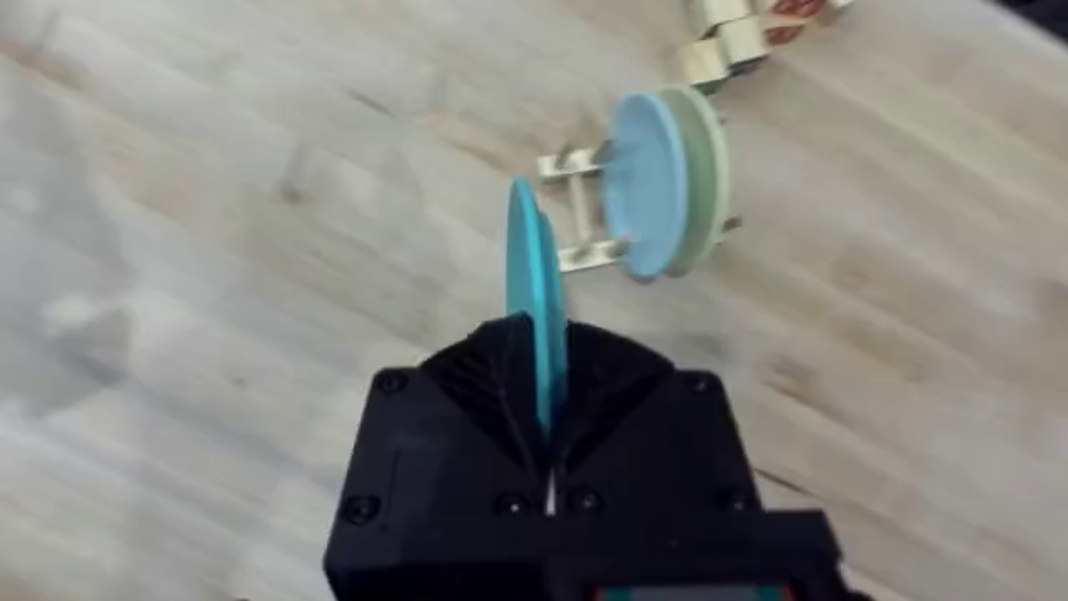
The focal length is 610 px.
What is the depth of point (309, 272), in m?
0.42
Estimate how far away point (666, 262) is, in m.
0.36
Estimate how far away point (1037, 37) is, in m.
0.50
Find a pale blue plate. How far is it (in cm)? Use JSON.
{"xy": [643, 182], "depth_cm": 38.6}
